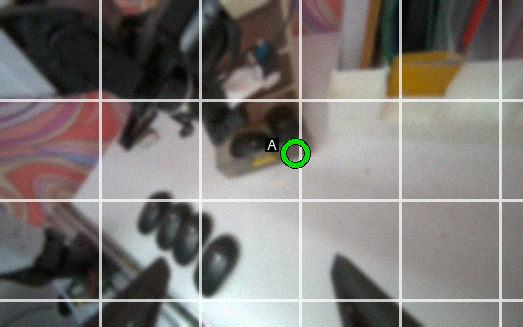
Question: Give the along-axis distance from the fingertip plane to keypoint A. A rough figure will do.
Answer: 28 cm

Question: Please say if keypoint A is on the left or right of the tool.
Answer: Right

